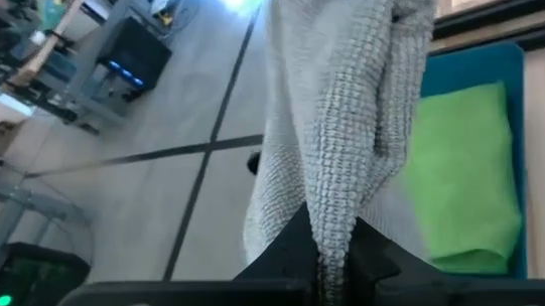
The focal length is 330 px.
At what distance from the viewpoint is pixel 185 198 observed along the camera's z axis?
2.026 metres

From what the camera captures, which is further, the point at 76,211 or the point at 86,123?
the point at 86,123

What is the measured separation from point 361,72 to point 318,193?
0.035m

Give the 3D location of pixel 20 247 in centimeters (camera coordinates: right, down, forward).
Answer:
(-157.9, 59.3, 210.0)

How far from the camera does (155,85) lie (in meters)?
3.136

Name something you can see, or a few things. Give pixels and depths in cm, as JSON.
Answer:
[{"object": "grey towel", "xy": [331, 225], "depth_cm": 7.8}]

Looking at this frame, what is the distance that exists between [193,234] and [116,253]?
2.458ft

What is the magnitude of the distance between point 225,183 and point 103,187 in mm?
1458

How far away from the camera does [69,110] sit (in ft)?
10.374

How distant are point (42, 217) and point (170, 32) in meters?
2.120

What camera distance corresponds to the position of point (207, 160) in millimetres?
2081

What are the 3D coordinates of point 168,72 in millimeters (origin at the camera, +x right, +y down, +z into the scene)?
(-961, -744, 3099)

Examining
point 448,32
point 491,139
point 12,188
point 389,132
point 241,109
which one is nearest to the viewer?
point 389,132

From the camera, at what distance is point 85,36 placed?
2.945 m

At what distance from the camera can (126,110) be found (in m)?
3.247

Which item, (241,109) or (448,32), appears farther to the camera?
(241,109)

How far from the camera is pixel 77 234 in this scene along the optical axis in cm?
258.2

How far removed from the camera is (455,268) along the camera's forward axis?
0.270 m
